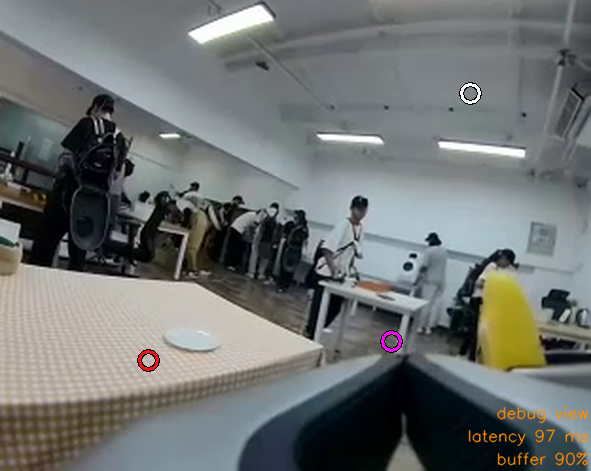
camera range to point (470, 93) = 9.4 feet
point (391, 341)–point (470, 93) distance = 11.2 feet
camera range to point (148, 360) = 2.1 feet
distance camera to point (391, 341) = 11.3 feet
